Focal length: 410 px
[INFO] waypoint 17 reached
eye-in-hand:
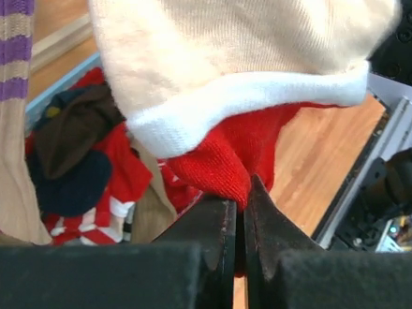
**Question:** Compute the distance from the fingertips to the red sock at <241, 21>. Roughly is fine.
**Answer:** ~66 mm.

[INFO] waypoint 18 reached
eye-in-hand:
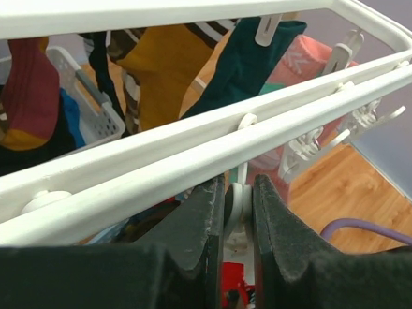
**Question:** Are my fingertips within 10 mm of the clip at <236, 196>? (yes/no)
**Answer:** No.

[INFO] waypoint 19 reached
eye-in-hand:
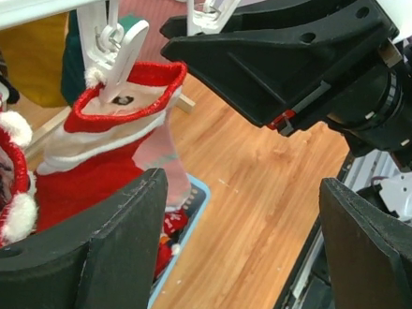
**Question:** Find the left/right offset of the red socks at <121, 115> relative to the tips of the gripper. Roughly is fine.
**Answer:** 61 mm to the left.

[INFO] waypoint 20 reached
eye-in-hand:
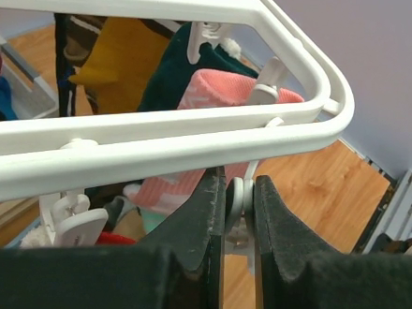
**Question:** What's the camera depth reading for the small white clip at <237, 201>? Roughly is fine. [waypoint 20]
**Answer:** ~129 mm.

